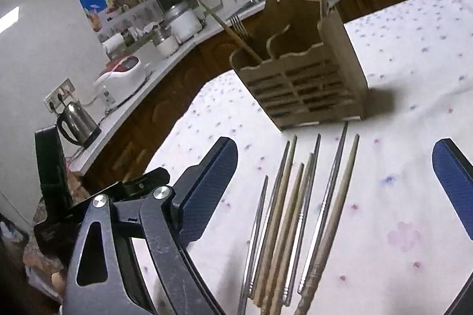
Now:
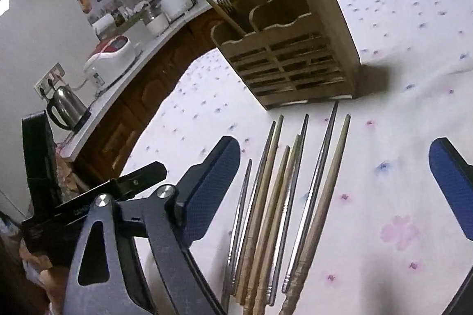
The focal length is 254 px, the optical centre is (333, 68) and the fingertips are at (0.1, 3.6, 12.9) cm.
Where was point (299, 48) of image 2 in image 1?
[312, 74]
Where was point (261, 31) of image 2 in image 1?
[278, 59]
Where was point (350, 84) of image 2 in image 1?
[359, 105]
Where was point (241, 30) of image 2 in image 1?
[257, 57]
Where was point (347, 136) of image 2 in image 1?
[356, 152]
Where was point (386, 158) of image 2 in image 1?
[392, 171]
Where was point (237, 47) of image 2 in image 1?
[254, 73]
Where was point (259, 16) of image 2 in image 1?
[275, 44]
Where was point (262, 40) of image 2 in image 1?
[278, 67]
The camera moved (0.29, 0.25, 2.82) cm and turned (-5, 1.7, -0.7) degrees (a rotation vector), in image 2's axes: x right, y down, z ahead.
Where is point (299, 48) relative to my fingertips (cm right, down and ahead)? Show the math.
Same point in image 1: (312, 74)
Lens distortion: small
Without the rotation = (312, 74) rotated by (5, -1.7, 0.7) degrees = (304, 51)
Parallax in x = 304 - 299 = 5 px, too small to triangulate
Depth by eye ≈ 27.2 cm
Right of the camera = (x - centre x) × depth / focal length = (299 - 333) × 27.2 / 254 = -3.6 cm
Down from the camera = (y - centre y) × depth / focal length = (48 - 68) × 27.2 / 254 = -2.1 cm
Offset = (right, down, depth) - fingertips = (-3.6, -2.1, 27.2) - (0.1, 3.6, 12.9) = (-3.7, -5.7, 14.3) cm
Between the fingers? no
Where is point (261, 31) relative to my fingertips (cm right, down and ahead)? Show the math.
Same point in image 1: (278, 59)
Lens distortion: small
Without the rotation = (278, 59) rotated by (5, -1.7, 0.7) degrees = (270, 36)
Parallax in x = 270 - 261 = 9 px, too small to triangulate
Depth by eye ≈ 26.6 cm
Right of the camera ≈ -7.7 cm
Down from the camera ≈ -4.0 cm
Offset = (right, down, depth) - fingertips = (-7.7, -4.0, 26.6) - (0.1, 3.6, 12.9) = (-7.8, -7.6, 13.7) cm
Between the fingers? no
